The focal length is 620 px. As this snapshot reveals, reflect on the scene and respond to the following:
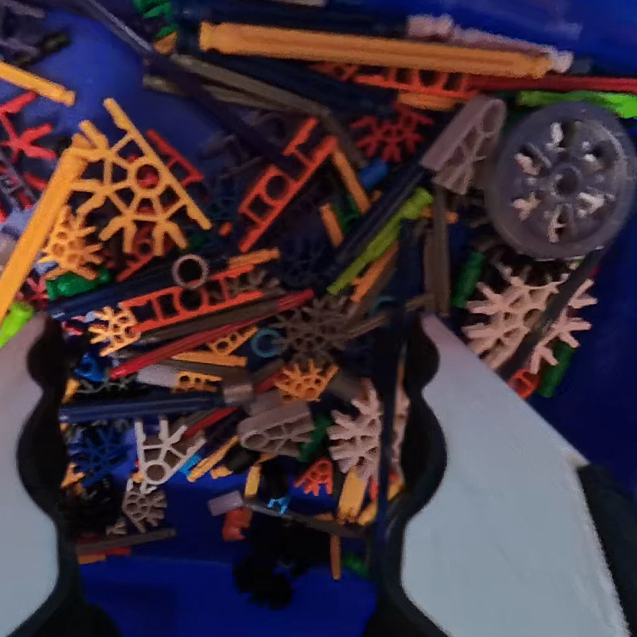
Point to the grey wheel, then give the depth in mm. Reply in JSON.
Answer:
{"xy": [564, 180], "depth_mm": 176}

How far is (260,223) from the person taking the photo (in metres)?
0.169

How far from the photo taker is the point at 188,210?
0.505 feet

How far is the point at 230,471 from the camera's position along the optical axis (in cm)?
19.1

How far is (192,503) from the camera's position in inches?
7.94

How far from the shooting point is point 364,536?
219 mm

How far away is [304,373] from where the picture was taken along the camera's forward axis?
188mm

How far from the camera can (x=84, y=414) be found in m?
0.169

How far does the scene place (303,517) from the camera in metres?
0.208
